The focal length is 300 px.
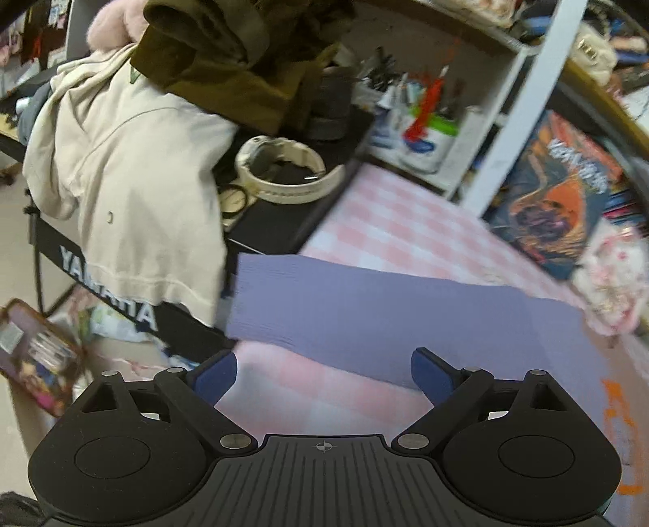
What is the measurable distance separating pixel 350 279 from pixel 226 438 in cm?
19.2

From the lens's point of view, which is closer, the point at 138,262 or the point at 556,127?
the point at 138,262

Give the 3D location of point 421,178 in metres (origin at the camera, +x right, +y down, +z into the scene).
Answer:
(0.171, -0.181, 0.500)

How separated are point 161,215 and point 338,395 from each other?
0.621 feet

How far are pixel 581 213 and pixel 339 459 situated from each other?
51.8cm

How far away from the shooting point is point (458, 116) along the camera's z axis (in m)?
0.469

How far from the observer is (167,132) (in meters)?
0.212

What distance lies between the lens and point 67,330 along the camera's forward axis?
2.294 feet

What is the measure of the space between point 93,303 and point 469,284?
106.9 centimetres

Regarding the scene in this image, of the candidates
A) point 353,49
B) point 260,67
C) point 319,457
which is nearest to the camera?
point 319,457

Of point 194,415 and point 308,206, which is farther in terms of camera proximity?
point 308,206

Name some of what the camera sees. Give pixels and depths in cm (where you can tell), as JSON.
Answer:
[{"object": "keyboard", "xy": [122, 308]}, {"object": "cream garment", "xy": [134, 183], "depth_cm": 20.8}, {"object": "purple sleeve", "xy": [365, 308], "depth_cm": 22.8}]

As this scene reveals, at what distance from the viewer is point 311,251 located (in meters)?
0.260

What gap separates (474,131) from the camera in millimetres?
424

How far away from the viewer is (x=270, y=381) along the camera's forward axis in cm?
16.8

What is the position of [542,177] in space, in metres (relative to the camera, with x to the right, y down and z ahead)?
(0.334, -0.158, 0.361)

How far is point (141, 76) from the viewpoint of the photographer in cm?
21.2

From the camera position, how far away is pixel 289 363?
0.592 feet
